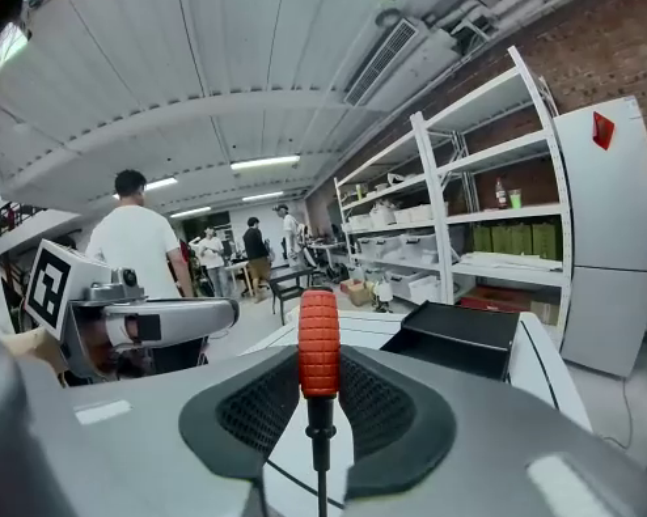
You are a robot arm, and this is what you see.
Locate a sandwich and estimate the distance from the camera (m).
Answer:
I can't spot any sandwich.
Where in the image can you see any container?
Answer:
<459, 337>
